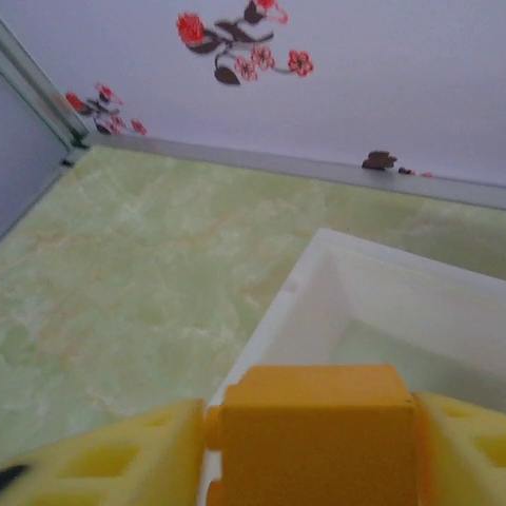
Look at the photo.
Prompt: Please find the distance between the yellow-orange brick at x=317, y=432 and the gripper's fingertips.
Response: 1.3 cm

